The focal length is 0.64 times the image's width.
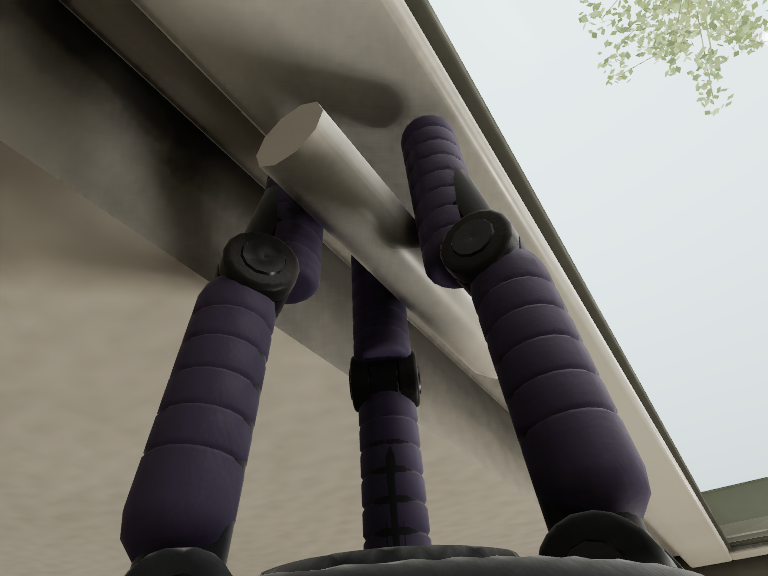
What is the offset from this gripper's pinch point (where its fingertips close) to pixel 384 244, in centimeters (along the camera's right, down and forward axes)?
(0.4, 1.3, -2.5)

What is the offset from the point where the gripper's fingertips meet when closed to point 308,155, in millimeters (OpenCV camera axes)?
(-9, -1, -41)

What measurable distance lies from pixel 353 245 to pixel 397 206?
12 millimetres

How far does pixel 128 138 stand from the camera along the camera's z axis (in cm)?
13.0

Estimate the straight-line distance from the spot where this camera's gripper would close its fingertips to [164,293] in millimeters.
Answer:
62

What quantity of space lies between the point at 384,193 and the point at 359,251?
0.044ft

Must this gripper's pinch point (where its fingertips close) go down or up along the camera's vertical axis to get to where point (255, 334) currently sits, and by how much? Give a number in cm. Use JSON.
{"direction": "down", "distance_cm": 3.0}

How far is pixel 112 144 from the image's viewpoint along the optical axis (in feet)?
0.41

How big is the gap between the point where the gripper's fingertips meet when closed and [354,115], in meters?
0.02

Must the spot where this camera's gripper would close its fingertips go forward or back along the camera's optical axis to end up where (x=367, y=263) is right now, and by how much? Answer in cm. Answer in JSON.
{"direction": "back", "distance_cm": 1.9}

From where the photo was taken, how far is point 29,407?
0.18m

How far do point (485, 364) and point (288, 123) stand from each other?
0.278ft

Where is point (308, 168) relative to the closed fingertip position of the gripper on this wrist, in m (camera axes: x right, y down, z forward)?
(-0.010, 0.001, -0.040)

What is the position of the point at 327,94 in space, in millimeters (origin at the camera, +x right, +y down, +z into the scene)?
(-14, -50, 128)

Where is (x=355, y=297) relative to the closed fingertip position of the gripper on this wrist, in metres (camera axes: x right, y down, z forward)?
(-0.004, 0.025, 0.001)

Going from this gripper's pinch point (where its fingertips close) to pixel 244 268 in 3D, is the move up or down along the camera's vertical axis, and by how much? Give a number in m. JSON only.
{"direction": "down", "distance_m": 0.019}

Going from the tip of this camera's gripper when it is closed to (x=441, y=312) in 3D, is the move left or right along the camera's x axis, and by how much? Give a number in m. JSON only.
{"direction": "right", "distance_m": 0.018}

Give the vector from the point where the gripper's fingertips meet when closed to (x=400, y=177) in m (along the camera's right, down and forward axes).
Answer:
(0.009, -0.011, 0.021)

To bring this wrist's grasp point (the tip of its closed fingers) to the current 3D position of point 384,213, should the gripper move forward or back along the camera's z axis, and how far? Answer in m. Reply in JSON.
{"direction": "back", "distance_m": 0.028}

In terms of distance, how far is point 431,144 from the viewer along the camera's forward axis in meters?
0.11
